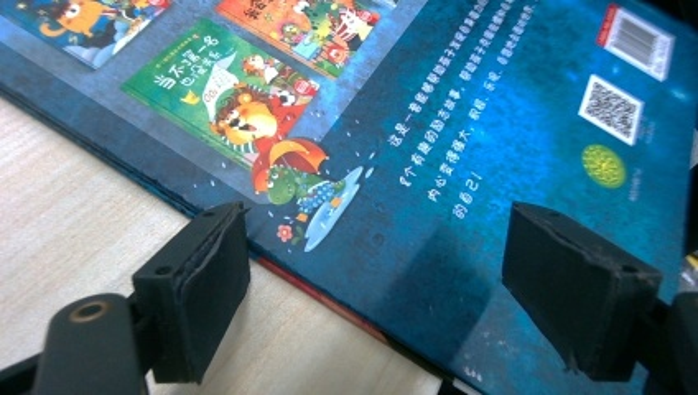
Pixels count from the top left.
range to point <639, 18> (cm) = 22.3
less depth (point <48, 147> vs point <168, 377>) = point <168, 377>
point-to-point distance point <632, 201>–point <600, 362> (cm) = 11.0
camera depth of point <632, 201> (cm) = 14.2
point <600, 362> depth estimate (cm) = 6.1
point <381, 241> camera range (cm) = 11.0
